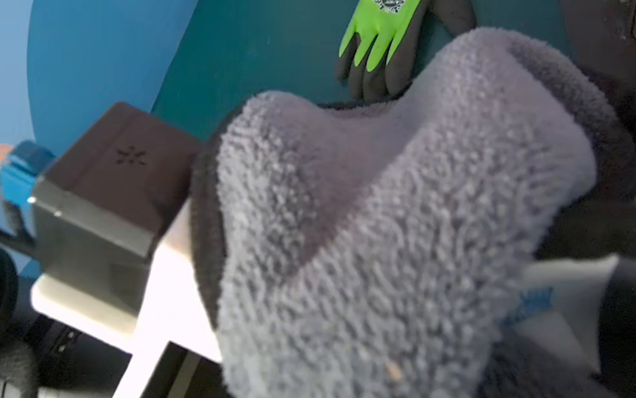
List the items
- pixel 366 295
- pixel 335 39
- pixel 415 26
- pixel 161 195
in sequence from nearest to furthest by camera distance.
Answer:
pixel 366 295
pixel 161 195
pixel 415 26
pixel 335 39

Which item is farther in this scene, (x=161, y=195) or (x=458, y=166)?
(x=161, y=195)

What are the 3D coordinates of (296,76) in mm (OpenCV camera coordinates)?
(-28, -150, 564)

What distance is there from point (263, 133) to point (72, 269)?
0.055m

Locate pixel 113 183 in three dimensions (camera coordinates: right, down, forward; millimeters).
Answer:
(-41, -3, 87)

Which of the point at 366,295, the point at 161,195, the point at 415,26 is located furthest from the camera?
the point at 415,26

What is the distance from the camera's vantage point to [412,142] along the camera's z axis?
2.73 inches

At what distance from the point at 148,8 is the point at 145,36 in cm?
4.3

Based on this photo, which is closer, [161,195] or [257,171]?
[257,171]

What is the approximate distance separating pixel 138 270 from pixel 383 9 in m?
0.486

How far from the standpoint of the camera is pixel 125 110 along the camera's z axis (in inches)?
3.80

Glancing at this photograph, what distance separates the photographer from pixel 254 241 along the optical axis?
2.39 inches

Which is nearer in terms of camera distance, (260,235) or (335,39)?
(260,235)

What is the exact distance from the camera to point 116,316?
3.73 inches

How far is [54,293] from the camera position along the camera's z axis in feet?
0.310

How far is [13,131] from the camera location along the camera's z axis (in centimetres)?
61.2

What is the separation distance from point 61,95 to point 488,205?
2.416 feet

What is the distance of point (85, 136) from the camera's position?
9.1cm

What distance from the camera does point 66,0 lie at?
0.630 m

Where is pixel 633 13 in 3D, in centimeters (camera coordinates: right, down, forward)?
(24.9, -13.7, 34.8)

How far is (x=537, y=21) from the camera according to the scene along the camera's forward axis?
16.65 inches

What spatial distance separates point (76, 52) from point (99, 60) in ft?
0.113

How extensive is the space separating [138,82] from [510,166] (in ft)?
2.531
